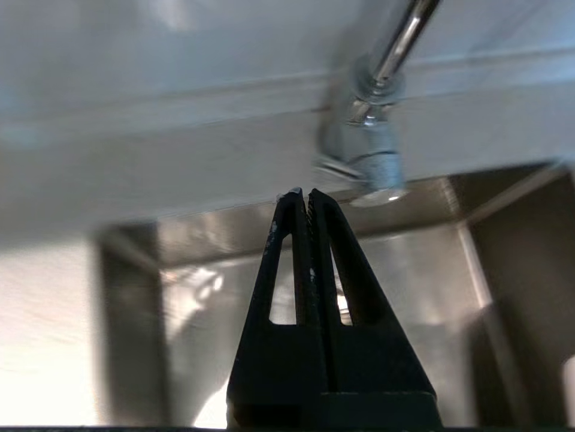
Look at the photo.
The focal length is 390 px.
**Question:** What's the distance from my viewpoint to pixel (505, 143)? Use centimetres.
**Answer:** 42.8cm

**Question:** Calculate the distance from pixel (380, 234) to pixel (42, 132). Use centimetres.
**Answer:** 45.8cm

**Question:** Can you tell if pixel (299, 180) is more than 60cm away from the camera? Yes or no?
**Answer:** No

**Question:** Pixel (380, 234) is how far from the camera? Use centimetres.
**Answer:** 60.4cm

